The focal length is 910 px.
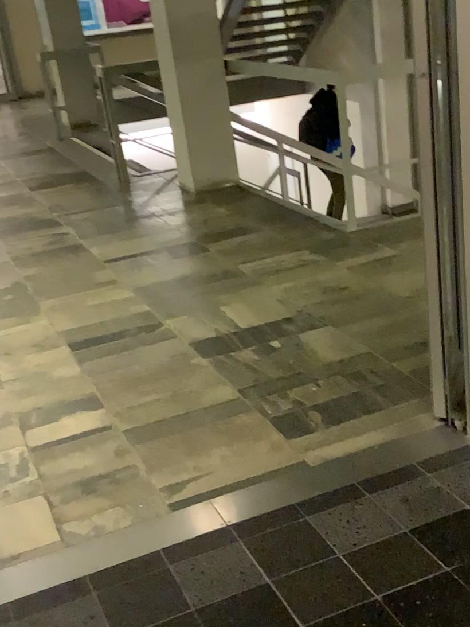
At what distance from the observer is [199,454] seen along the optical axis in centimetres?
290

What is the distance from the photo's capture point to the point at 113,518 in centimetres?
262

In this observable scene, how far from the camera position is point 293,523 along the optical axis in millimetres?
2468

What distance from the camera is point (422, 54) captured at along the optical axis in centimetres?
248

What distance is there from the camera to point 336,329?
3776 millimetres

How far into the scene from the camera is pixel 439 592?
2.10 meters

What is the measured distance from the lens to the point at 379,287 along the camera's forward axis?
13.9 feet

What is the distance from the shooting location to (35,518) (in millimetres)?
2678

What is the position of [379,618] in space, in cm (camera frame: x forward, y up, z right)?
(205, -70, 33)

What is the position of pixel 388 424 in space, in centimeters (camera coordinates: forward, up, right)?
(291, -36, 50)

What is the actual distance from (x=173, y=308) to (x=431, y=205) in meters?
1.87

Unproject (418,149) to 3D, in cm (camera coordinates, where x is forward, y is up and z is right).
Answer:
(264, 48, 54)

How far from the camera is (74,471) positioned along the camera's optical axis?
9.56ft
